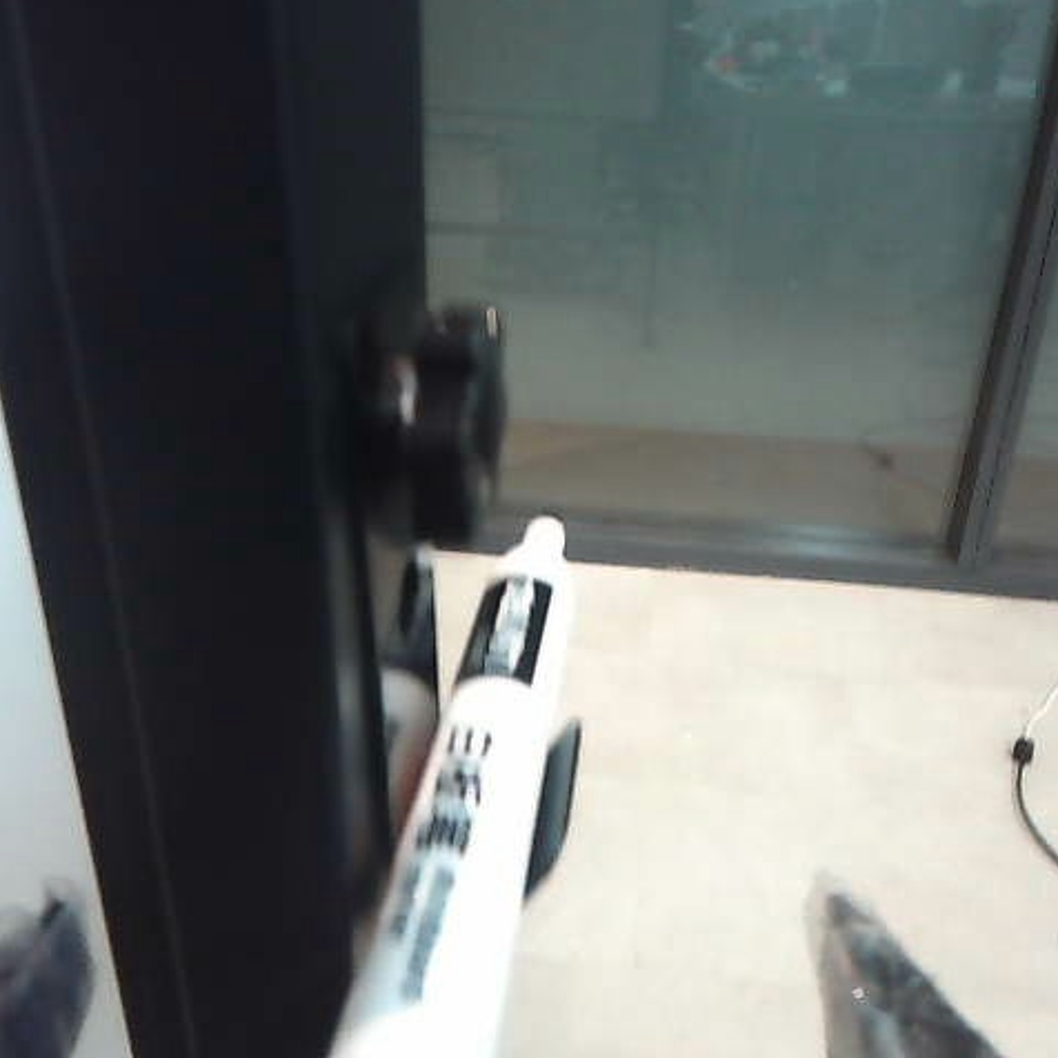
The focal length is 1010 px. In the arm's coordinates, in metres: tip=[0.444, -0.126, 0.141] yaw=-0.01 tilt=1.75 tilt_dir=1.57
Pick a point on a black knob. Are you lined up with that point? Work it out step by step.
Black knob: pixel (438, 416)
Going straight down, the gripper lands at: (448, 941)
Gap right in the image ≈ -0.002 m
Gap up in the image ≈ 0.010 m
Image right, in the arm's axes = (cos(yaw), sin(yaw)) = (cos(-0.01), sin(-0.01)) = (1.000, -0.010)
Image up, in the arm's axes = (-sin(yaw), cos(yaw)) = (0.010, 1.000)
Move = gap right · image right + gap up · image up = -0.002 · (1.000, -0.010) + 0.010 · (0.010, 1.000) = (-0.002, 0.010) m
New position = tip + move = (0.444, -0.126) + (-0.002, 0.010) = (0.442, -0.116) m
Length of the move = √((-0.002)² + 0.010²) = 0.010 m
Lined up (within 0.02 m)? 0.010 < 0.02, so yes
